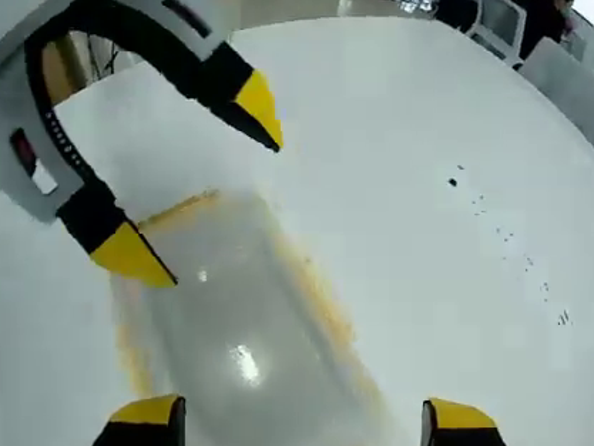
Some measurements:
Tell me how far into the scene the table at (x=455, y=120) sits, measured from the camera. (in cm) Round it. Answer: Measured from the camera, the table at (x=455, y=120) is 38 cm away.
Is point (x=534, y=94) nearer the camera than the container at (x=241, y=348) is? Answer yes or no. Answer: no
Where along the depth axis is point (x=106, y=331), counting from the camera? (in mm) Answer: Point (x=106, y=331) has a depth from the camera of 199 mm.
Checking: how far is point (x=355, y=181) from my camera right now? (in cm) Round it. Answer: The camera is separated from point (x=355, y=181) by 30 cm.
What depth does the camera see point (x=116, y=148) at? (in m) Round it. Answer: Measured from the camera, point (x=116, y=148) is 0.31 m away.
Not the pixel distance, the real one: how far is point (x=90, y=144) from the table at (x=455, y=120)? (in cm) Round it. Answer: From point (x=90, y=144) to the table at (x=455, y=120) it is 51 cm.
